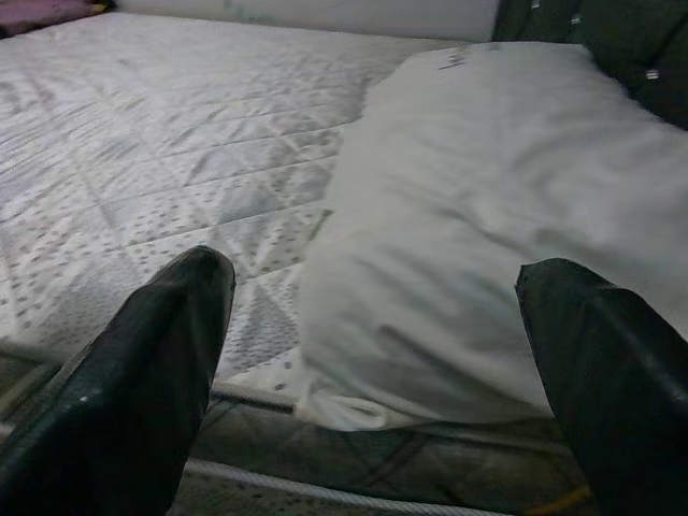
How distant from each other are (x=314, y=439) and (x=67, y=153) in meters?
0.58

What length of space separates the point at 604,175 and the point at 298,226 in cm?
33.8

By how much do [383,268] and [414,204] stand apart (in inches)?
2.12

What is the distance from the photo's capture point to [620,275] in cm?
25.1

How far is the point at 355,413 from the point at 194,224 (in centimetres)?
31.3

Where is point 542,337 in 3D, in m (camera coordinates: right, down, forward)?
(0.042, 0.018, 0.093)

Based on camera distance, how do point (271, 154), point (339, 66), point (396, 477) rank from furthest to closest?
point (339, 66) → point (271, 154) → point (396, 477)

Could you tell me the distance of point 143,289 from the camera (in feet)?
0.25

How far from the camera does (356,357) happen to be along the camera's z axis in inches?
12.19

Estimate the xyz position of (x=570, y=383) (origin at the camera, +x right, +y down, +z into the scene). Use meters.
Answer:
(0.042, 0.024, 0.082)

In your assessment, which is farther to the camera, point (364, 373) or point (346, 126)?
point (346, 126)

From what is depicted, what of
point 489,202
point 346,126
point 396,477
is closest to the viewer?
point 489,202

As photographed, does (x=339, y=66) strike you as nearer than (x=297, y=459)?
No

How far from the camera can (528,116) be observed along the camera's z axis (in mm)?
348

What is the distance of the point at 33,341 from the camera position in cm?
37.1

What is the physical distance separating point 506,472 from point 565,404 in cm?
27.7

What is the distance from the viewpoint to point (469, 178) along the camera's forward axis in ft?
1.03

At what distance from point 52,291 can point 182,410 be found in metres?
0.43

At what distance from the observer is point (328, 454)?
33.0 centimetres

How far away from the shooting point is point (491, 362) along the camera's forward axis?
0.893ft

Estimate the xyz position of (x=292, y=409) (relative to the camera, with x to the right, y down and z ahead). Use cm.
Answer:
(-4.0, 11.9, 33.5)

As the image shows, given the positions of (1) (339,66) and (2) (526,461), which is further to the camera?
(1) (339,66)

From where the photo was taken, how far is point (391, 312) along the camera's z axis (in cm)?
29.3
